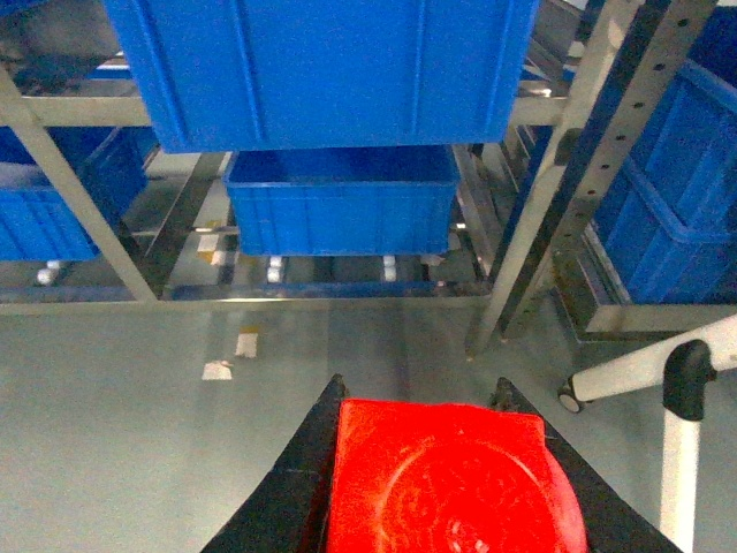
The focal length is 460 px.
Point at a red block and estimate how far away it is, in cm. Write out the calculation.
Position in the image: (456, 478)
Endpoints: (334, 476), (564, 476)
Span in pixels = 564 − 334 = 230 px
Real span ≈ 3.2 cm
Depth = focal length × real span / span in pixels = 460 × 3.2 / 230 = 6.4 cm
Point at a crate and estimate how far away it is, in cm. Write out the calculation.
Position in the image: (382, 204)
Endpoints: (233, 204), (452, 199)
Span in pixels = √((452 − 233)² + (204 − 199)²) = 219 px
Real span ≈ 40.2 cm
Depth = focal length × real span / span in pixels = 460 × 40.2 / 219 = 84.4 cm
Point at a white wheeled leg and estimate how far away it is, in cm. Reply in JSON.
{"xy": [682, 432], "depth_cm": 64.1}
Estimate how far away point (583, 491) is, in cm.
6.2
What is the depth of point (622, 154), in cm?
66.5
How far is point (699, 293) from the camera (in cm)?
76.0
